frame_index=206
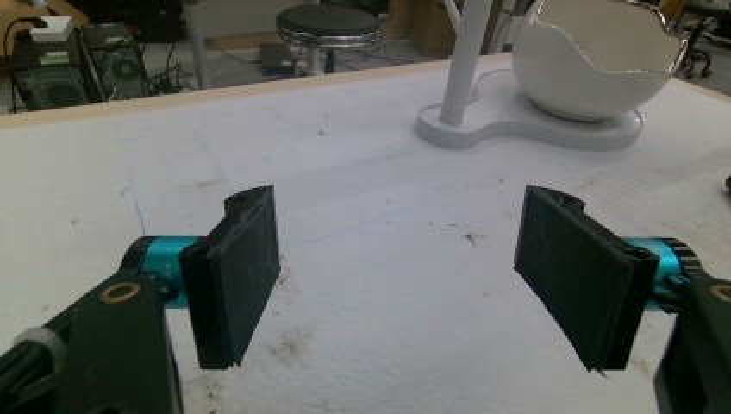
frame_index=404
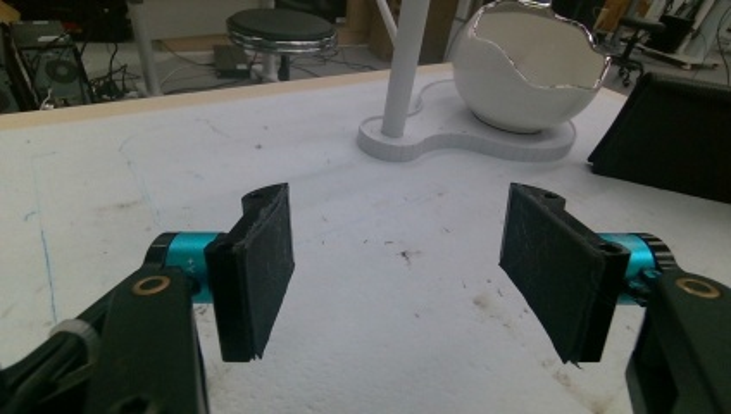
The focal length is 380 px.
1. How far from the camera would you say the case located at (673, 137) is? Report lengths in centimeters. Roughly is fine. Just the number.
32
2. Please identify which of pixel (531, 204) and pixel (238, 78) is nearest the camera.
pixel (531, 204)
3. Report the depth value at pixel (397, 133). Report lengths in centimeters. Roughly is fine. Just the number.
33
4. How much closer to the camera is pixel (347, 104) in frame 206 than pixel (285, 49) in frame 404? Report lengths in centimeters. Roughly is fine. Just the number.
65
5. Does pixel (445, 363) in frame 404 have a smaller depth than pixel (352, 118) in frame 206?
Yes.
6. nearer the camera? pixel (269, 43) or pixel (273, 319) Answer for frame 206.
pixel (273, 319)
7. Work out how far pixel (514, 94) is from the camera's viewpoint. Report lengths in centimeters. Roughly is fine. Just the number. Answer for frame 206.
40
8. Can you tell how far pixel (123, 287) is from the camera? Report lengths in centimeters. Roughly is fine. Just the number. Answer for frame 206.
7
